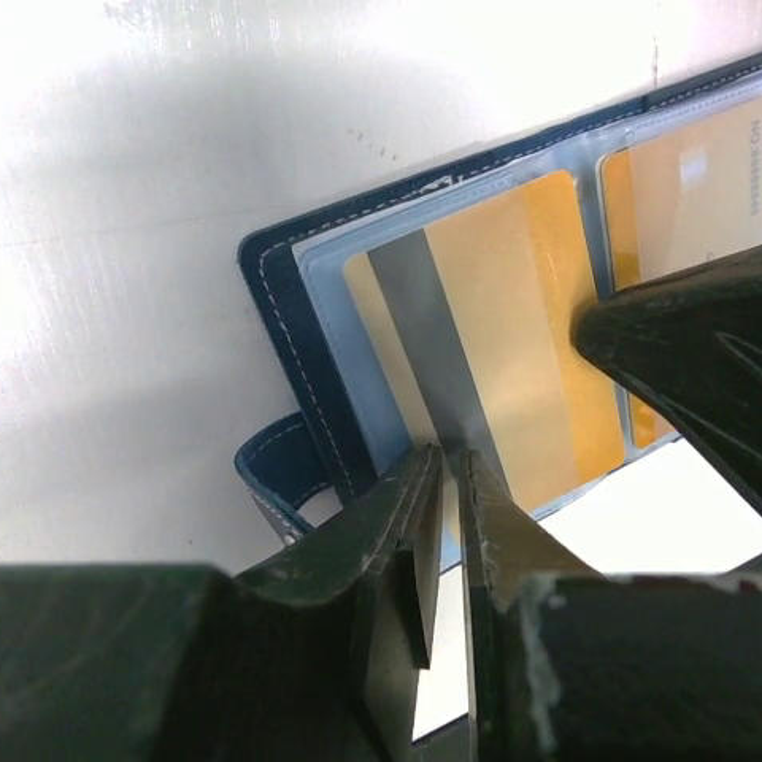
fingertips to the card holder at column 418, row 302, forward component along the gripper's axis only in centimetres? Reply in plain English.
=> 1.5 centimeters along the approach axis.
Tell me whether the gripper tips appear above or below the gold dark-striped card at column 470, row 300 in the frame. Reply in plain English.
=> In the frame, the gripper tips are below the gold dark-striped card at column 470, row 300.
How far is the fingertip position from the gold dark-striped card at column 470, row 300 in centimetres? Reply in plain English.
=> Around 3.8 centimeters, I'd say.
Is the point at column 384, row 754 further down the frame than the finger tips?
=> Yes.
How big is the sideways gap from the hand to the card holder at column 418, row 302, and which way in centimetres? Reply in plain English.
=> Roughly 0.6 centimeters left for the card holder at column 418, row 302.
